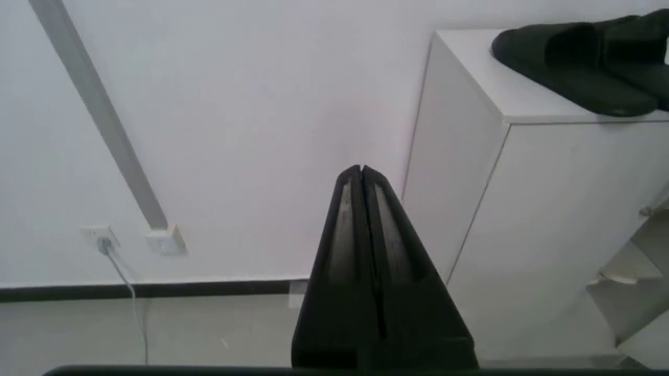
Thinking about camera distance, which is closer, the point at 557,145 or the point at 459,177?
the point at 557,145

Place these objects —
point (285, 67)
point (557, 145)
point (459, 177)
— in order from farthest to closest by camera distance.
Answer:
point (285, 67) > point (459, 177) > point (557, 145)

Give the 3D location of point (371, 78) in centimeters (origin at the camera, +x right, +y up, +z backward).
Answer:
(6.0, 17.7, -53.2)

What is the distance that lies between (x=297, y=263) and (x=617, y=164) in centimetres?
66.5

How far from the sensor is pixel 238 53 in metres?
0.497

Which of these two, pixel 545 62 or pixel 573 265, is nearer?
pixel 545 62

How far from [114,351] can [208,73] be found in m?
0.729

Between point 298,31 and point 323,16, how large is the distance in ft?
0.134

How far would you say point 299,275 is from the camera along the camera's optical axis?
2.903ft

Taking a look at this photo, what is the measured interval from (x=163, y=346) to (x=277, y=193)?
504 millimetres

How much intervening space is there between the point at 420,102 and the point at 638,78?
0.271 metres

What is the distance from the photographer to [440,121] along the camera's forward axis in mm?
468

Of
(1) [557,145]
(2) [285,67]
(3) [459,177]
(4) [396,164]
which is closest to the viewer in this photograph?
(1) [557,145]

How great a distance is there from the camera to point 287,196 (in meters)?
0.693

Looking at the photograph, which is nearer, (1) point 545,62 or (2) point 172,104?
(1) point 545,62

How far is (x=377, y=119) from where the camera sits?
1.903 ft

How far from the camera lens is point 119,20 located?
1.514ft

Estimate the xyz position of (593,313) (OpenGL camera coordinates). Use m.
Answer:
(0.588, -0.273, -0.770)

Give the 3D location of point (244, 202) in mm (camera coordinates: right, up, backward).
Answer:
(-180, -18, -699)

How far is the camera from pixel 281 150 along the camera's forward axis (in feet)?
2.023

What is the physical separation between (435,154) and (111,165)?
0.562 m

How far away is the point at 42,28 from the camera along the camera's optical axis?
1.506ft

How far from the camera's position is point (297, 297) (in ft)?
2.990
